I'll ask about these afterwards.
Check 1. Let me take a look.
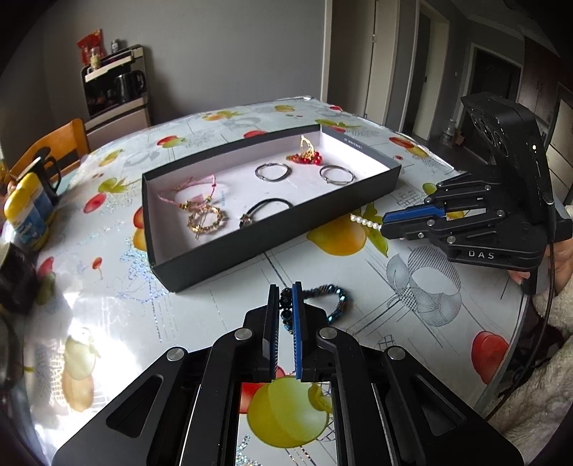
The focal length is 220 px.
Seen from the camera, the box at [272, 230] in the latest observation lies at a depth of 18.3 cm.
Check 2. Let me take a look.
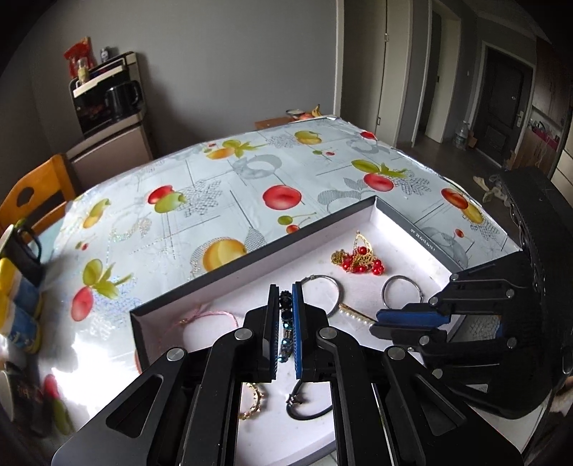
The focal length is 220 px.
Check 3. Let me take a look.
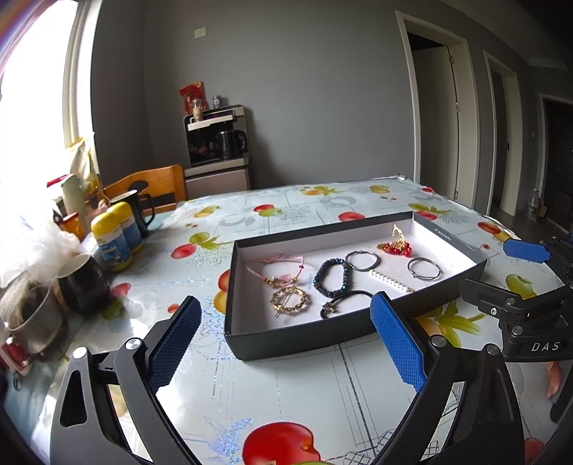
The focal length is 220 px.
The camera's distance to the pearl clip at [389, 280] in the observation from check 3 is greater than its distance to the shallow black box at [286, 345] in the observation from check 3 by 7.3 cm.
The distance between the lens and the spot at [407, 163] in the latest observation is 149.3 cm.
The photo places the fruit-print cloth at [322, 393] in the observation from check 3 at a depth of 13.8 cm.
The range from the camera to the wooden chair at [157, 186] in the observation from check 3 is 70.0 cm.
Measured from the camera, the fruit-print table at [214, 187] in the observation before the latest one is 33.9 cm away.
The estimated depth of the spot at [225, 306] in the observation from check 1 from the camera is 16.4 cm.
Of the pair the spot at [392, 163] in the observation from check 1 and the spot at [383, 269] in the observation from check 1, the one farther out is the spot at [392, 163] in the observation from check 1.
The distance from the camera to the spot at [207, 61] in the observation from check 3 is 106.5 cm.
